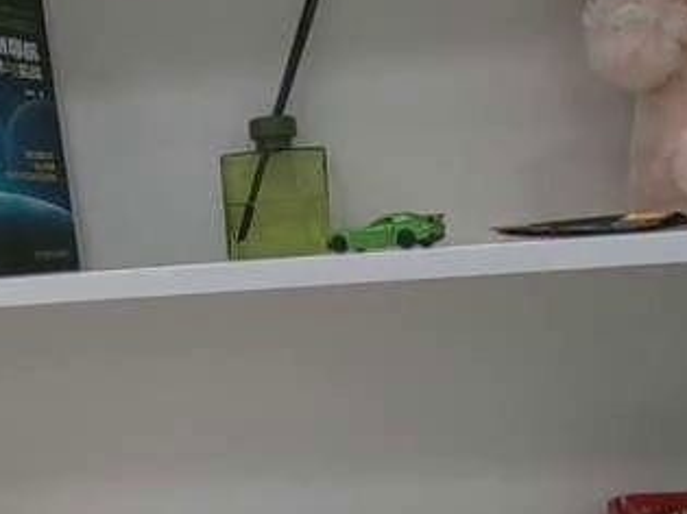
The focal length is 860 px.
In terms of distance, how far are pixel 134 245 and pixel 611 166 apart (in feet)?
1.359

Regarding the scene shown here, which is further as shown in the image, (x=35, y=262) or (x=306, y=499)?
(x=306, y=499)

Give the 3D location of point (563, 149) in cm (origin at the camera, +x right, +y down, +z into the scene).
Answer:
(18.2, -8.8, 77.4)

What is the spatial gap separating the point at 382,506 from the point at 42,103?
468 mm

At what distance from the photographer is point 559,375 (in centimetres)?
77.4

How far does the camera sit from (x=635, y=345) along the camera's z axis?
774mm

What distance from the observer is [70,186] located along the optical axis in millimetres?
764

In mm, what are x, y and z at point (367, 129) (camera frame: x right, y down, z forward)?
(18, -108, 773)

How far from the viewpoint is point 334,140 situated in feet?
2.535

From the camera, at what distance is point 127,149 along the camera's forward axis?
76.6 cm

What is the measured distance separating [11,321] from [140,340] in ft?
0.426

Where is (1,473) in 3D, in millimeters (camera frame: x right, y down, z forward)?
(-327, 207, 773)

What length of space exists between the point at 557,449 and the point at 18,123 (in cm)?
54.2

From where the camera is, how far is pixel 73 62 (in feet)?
2.503

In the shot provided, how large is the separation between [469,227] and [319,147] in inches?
5.69

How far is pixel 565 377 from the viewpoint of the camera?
0.774 m

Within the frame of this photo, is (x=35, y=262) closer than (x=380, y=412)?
Yes

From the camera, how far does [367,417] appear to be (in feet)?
2.539

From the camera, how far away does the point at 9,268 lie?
26.18 inches

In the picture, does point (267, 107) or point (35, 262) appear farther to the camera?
point (267, 107)

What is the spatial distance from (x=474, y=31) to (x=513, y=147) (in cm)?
10.2
